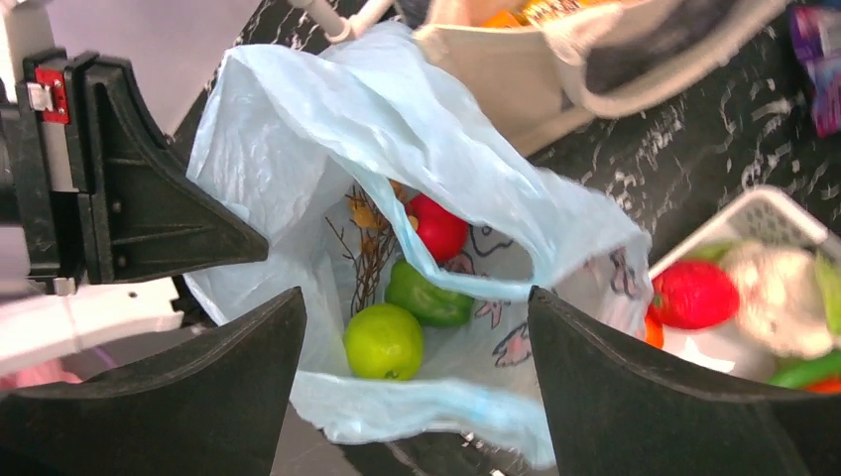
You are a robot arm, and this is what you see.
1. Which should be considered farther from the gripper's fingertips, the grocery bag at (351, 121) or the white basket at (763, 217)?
white basket
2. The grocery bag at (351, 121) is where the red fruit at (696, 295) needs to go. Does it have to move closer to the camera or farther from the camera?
closer
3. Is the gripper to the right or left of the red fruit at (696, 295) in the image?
left
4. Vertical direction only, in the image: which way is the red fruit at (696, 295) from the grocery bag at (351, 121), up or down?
down
